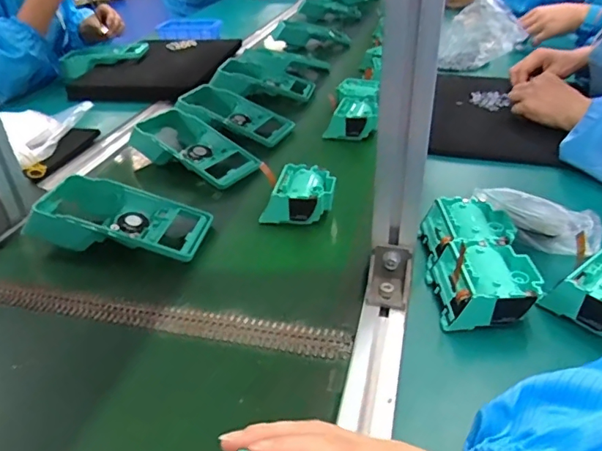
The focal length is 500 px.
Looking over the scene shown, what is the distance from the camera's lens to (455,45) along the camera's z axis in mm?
993

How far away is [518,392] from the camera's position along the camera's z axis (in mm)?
285

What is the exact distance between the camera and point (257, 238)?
55.1 centimetres

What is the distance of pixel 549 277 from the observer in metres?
0.491

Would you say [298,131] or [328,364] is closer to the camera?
[328,364]

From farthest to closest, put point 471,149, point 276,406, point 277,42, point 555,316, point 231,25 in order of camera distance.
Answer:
1. point 231,25
2. point 277,42
3. point 471,149
4. point 555,316
5. point 276,406

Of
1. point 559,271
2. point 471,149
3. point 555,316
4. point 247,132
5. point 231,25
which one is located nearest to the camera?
point 555,316

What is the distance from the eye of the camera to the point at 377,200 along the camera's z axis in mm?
438

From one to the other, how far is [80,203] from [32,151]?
0.566 ft

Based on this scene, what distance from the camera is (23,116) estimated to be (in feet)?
2.417

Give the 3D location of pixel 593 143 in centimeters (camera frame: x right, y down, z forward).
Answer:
(34.3, -9.6, 58.1)

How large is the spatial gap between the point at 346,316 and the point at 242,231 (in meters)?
0.176

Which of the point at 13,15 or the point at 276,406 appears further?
the point at 13,15

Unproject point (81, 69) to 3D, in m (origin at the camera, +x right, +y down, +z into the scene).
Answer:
(-0.463, -0.330, 1.047)

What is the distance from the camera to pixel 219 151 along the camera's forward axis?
2.258 ft

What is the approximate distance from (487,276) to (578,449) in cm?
18.1

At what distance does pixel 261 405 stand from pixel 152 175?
1.389ft

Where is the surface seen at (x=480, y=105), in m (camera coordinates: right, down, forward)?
(0.296, -0.198, 0.819)

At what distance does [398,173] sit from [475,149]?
30.5 centimetres

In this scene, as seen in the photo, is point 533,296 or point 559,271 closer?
point 533,296

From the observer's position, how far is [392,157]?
1.354 ft

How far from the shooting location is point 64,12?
114.6 centimetres
